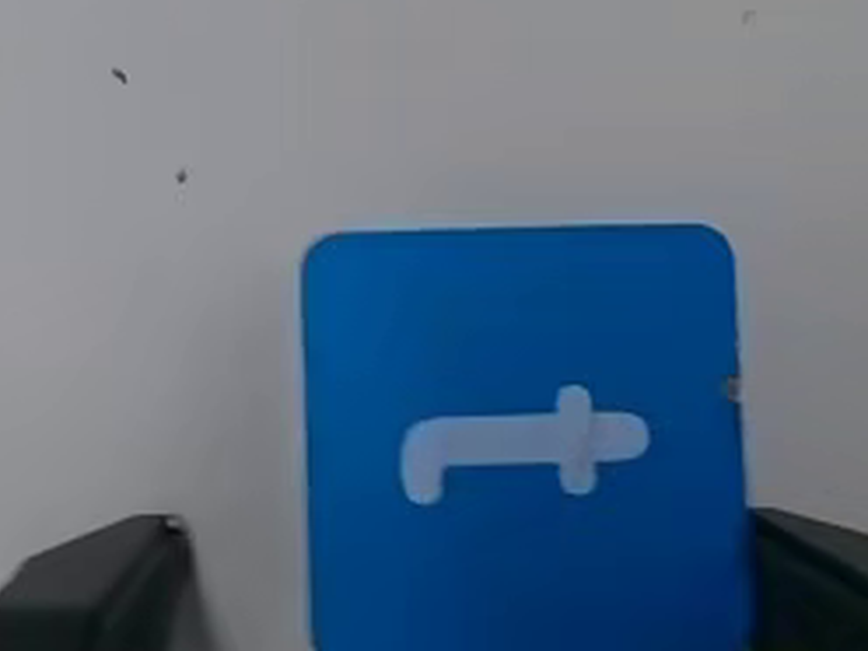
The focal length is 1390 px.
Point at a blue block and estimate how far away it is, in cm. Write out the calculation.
Location: (526, 491)
Opposite edges: (310, 454), (740, 442)
Apparent span = √((740 − 310)² + (454 − 442)²) = 430 px
True span ≈ 3.0 cm
Distance = focal length × true span ÷ apparent span = 1390 × 3.0 ÷ 430 = 9.7 cm
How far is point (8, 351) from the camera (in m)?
0.106
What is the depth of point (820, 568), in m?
0.088
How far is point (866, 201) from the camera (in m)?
0.107
